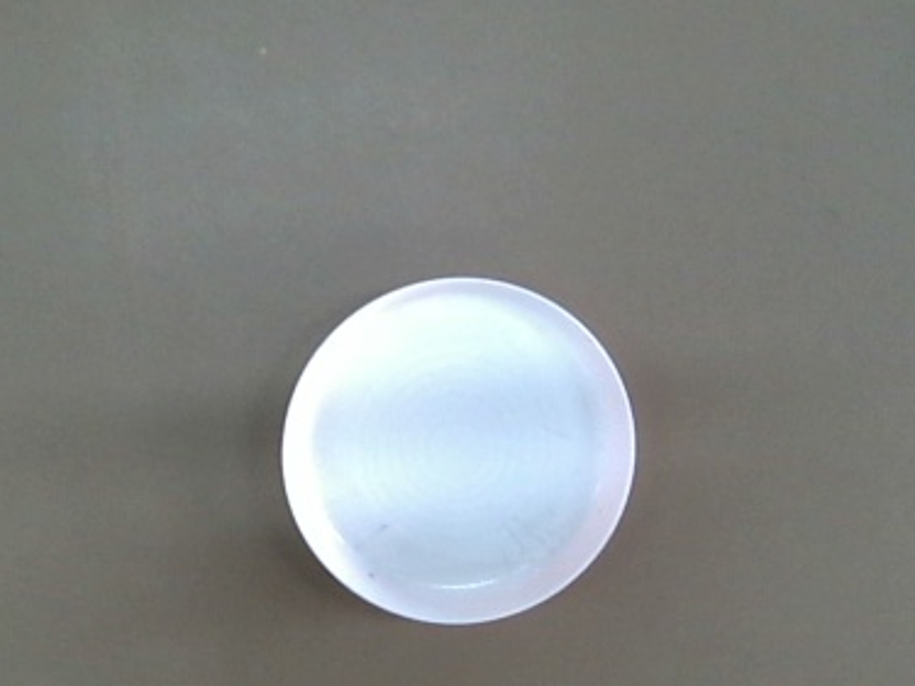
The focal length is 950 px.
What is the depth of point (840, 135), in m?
0.49
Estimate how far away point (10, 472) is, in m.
0.51
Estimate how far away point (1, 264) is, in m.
0.49
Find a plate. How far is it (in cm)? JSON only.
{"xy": [457, 433], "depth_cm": 50.8}
